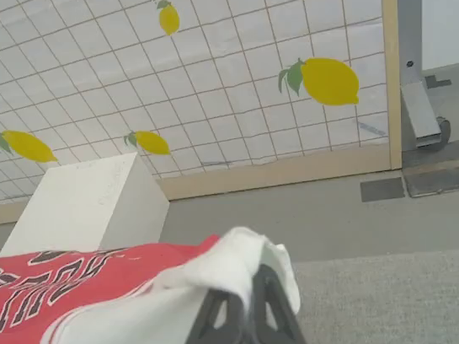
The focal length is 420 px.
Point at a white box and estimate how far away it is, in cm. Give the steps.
Pixel: (98, 205)
Opposite edges: (22, 213), (164, 195)
Apparent size = sqrt((164 - 22)^2 + (213 - 195)^2) = 143 px
Physical size: about 27.0 cm
Distance from the camera = focal length * physical size / apparent size = 420 * 27.0 / 143 = 79.3 cm
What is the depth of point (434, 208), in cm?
66.2
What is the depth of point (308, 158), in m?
0.744
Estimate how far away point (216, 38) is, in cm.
60.1
